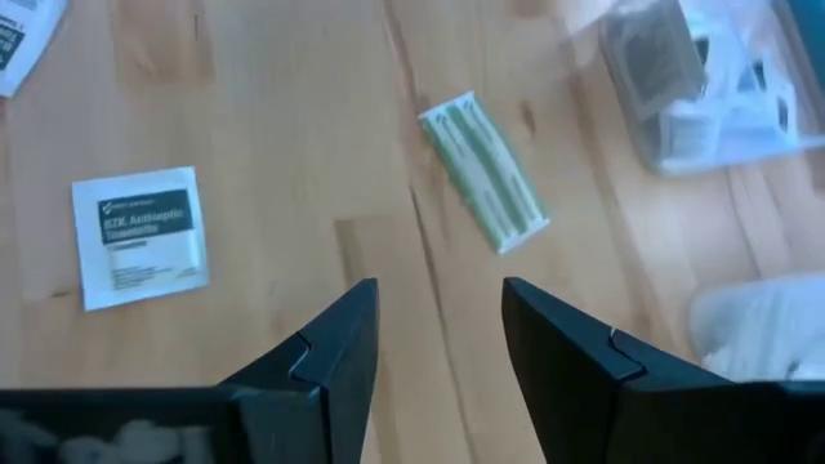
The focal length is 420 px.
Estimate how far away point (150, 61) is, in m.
0.20
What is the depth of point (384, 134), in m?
0.23
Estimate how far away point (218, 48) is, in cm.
21.1
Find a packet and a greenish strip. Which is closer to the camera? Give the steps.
Packet: pixel (138, 221), depth: about 18.5 cm
Greenish strip: pixel (485, 156), depth: about 23.7 cm
Compare the depths: 18.5 < 23.7
Closer: packet
